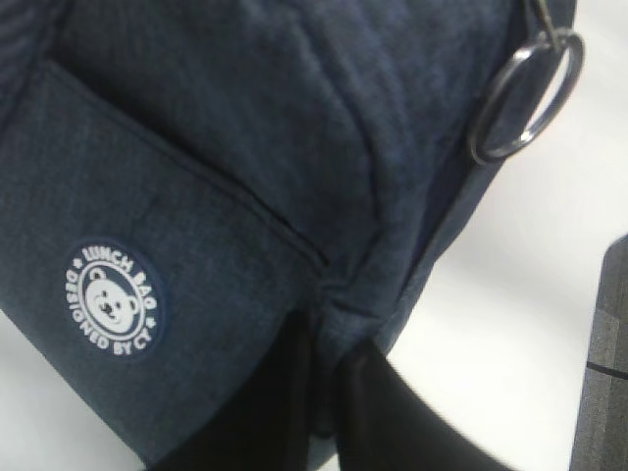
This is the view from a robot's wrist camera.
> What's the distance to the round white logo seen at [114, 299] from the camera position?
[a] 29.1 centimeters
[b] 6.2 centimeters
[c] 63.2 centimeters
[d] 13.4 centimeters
[d]
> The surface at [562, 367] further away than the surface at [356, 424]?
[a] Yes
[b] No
[a]
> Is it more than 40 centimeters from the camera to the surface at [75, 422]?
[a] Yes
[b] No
[b]
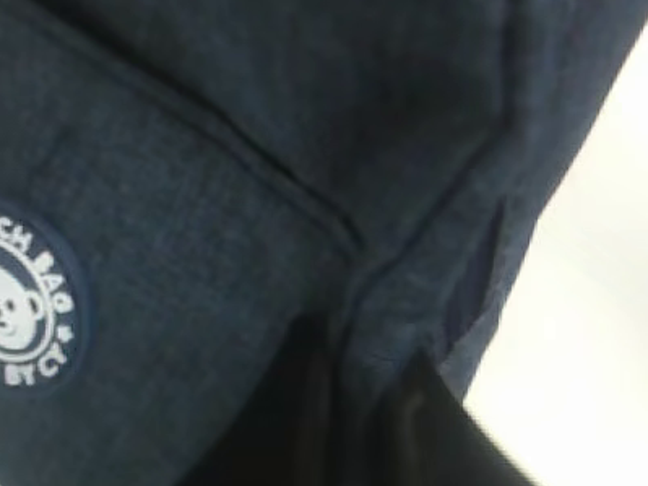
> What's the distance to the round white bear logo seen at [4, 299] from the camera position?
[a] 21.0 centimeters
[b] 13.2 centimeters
[b]
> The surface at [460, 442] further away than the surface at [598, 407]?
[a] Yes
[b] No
[b]
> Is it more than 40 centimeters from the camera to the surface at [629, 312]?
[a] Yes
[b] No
[b]
